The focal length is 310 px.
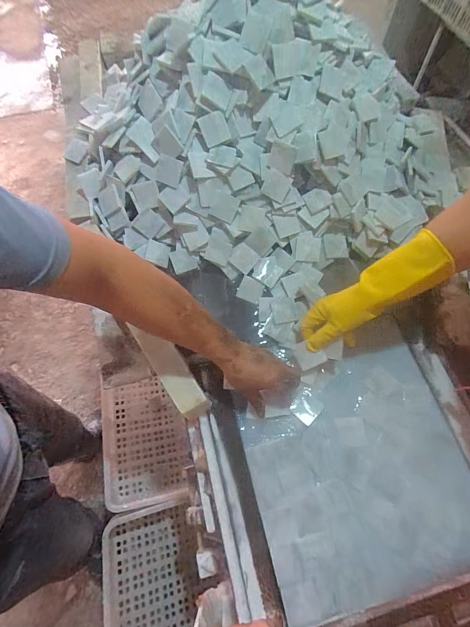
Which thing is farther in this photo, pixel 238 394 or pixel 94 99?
pixel 94 99

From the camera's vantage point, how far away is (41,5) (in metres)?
1.316

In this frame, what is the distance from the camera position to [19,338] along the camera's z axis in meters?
1.278

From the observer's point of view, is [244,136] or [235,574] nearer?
[235,574]

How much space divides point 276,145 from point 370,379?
458 millimetres

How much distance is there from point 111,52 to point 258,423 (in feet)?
2.674

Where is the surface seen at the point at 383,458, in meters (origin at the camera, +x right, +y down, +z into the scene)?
(0.250, 0.243, 0.498)

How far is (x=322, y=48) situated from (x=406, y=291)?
41.5cm

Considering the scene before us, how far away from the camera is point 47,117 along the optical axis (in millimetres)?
1462

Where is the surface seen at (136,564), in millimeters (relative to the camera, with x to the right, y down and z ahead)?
(-285, 737, 907)

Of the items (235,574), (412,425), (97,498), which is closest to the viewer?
(235,574)

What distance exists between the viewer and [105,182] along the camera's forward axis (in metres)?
0.594

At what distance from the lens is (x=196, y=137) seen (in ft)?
1.789

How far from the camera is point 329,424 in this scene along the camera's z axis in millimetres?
530

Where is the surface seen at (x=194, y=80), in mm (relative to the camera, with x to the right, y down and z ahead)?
(-64, -376, 502)

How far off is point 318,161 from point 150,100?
31.7cm

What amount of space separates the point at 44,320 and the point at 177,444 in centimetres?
75.9

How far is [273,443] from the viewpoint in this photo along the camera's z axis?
1.727 feet

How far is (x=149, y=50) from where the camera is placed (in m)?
0.537

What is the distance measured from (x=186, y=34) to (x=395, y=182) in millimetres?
443

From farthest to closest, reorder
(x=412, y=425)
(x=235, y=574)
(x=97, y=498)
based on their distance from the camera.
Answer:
1. (x=97, y=498)
2. (x=412, y=425)
3. (x=235, y=574)

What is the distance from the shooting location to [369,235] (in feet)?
1.975
